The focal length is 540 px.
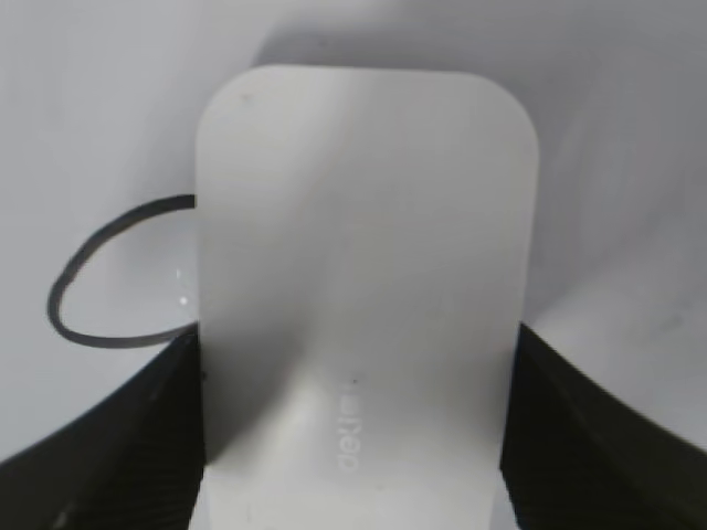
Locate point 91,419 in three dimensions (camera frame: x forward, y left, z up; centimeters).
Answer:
(8.0, 3.9, -2.6)

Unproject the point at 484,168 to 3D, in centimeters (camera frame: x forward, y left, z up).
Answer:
(9.7, -2.3, 1.4)

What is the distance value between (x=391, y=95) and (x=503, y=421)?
66mm

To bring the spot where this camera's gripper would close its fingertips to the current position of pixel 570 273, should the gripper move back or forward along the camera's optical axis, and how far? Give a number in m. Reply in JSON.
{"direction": "forward", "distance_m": 0.022}

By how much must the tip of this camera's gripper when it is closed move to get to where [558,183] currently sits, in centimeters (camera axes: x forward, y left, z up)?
(1.5, -5.2, 4.1)

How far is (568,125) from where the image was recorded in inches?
5.20

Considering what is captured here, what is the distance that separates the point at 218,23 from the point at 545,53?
0.077 meters

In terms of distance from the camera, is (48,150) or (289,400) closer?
(289,400)

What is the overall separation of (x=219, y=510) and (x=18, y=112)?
108 millimetres

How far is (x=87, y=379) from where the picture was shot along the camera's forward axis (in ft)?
0.525

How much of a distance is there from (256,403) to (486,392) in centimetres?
4.5

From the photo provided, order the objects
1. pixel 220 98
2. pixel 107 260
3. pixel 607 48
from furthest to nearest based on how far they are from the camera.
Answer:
1. pixel 107 260
2. pixel 607 48
3. pixel 220 98

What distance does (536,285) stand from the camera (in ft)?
0.475

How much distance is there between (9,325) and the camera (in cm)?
15.6

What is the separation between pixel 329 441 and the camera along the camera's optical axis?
0.352 feet

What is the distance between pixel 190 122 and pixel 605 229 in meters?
0.109

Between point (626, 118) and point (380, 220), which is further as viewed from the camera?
point (626, 118)

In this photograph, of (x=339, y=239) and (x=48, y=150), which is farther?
(x=48, y=150)

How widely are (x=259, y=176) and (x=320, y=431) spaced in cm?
5.1

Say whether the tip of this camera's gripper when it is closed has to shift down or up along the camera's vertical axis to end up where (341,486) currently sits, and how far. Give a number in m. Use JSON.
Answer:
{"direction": "down", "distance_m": 0.023}

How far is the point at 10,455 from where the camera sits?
17.0cm

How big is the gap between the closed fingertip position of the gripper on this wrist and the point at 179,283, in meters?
0.057

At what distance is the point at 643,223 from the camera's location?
0.138 meters

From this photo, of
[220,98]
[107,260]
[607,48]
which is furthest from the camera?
[107,260]

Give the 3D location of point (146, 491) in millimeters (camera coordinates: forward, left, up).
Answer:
(78, 30, -35)

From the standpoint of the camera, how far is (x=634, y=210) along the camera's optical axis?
0.451ft

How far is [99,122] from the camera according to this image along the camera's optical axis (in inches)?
5.40
